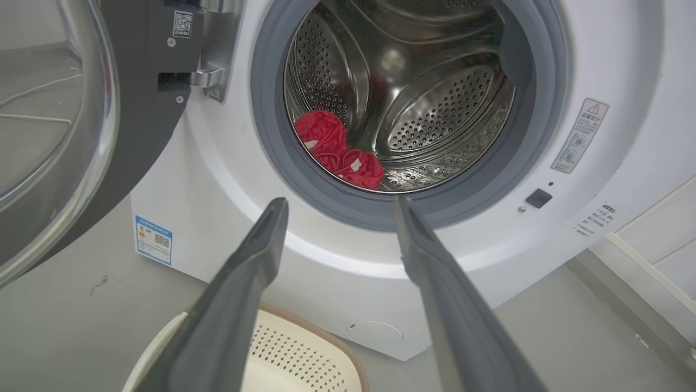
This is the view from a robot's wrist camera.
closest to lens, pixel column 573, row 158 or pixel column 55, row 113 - Pixel column 55, row 113
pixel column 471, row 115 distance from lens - 0.68 metres
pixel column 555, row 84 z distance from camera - 0.26 metres
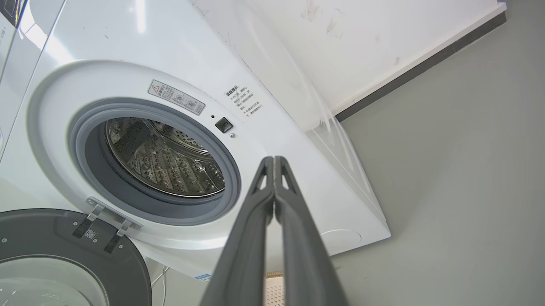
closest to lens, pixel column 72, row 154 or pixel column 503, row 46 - Pixel column 72, row 154
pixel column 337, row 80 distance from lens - 0.87 metres
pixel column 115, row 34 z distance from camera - 0.26 metres
